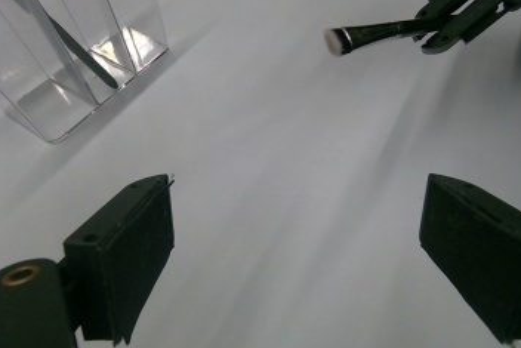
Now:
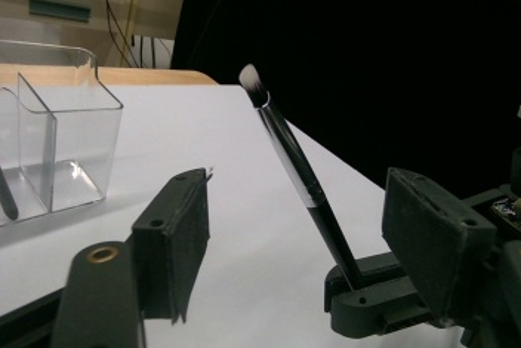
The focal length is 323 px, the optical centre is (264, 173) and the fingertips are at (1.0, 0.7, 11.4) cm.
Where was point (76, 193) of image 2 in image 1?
[144, 52]
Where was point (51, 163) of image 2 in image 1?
[117, 32]
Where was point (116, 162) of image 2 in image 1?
[162, 11]
